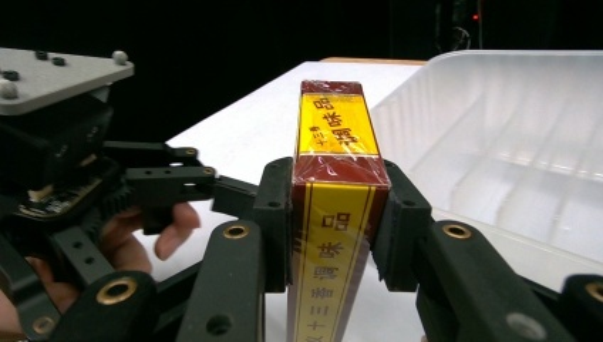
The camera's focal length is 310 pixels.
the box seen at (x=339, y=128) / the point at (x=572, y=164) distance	22 centimeters.
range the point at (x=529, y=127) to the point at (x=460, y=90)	6 centimeters.
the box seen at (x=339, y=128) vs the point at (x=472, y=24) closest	The box seen at (x=339, y=128).
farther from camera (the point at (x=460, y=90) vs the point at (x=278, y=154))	The point at (x=278, y=154).
